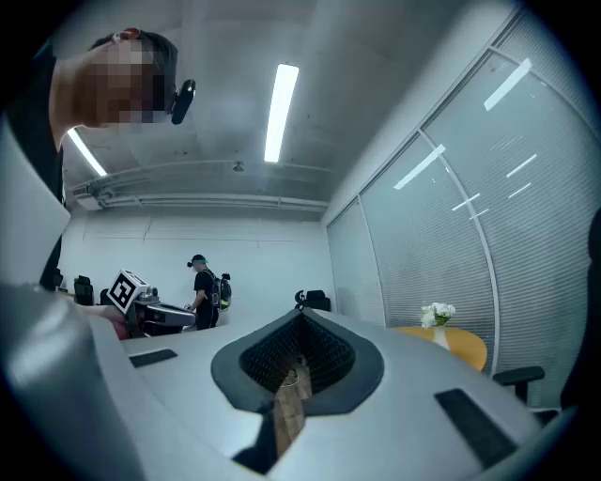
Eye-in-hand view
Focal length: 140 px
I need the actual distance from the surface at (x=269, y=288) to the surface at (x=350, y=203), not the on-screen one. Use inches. 78.8 inches
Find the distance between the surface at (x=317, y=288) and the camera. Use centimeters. 263.0 centimeters
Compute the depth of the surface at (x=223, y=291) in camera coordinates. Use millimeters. 1392 millimeters
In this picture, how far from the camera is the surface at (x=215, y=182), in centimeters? 259.7 centimeters
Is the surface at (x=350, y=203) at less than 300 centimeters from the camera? Yes
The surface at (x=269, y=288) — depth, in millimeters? 2443 millimeters
